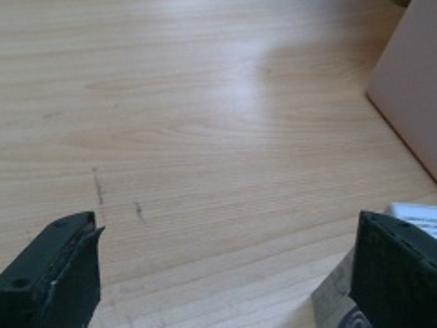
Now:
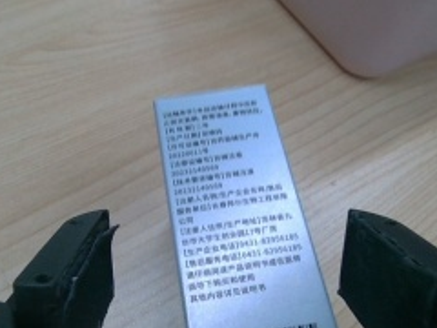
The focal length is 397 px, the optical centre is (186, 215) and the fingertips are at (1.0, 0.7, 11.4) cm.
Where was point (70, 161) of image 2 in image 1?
[222, 224]
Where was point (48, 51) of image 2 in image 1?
[204, 127]
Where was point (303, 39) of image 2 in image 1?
[415, 167]
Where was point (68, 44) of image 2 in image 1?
[221, 125]
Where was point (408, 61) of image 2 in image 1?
out of view
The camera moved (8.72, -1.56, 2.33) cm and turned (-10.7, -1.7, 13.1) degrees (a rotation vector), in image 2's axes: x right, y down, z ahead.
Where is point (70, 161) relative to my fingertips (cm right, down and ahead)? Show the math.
Same point in image 1: (222, 224)
Lens distortion: small
With the camera's turn undone = (222, 224) rotated by (10.7, 1.7, -13.1) degrees = (227, 140)
Shift in x = 227 − 70 = 157 px
Pixels from centre = 227 − 186 = 41 px
Depth = (focal length × move right − pixels from centre × move ahead) / shift = (397 × 8.72 − 41 × 2.33) / 157 = (3461.84 − 95.53) / 157 = 3366.31 / 157 = 21.4 cm
Right of the camera = (x − centre x) × depth / focal length = (70 − 186) × 21.4 / 397 = -6.3 cm
Down from the camera = (y − centre y) × depth / focal length = (161 − 215) × 21.4 / 397 = -2.9 cm
Offset = (right, down, depth) − fingertips = (-6.3, -2.9, 21.4) − (1.0, 0.7, 11.4) = (-7.3, -3.6, 10.0) cm
Between the fingers? no
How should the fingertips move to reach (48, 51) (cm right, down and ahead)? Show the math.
Same point in image 1: (204, 127)
Lens distortion: small
With the camera's turn undone = (204, 127) rotated by (10.7, 1.7, -13.1) degrees = (187, 42)
Shift in x = 187 − 48 = 139 px
Pixels from centre = 187 − 186 = 1 px
Depth = (focal length × move right − pixels from centre × move ahead) / shift = (397 × 8.72 − 1 × 2.33) / 139 = (3461.84 − 2.33) / 139 = 3459.51 / 139 = 24.9 cm
Right of the camera = (x − centre x) × depth / focal length = (48 − 186) × 24.9 / 397 = -8.7 cm
Down from the camera = (y − centre y) × depth / focal length = (51 − 215) × 24.9 / 397 = -10.3 cm
Offset = (right, down, depth) − fingertips = (-8.7, -10.3, 24.9) − (1.0, 0.7, 11.4) = (-9.7, -11.0, 13.5) cm
Between the fingers? no
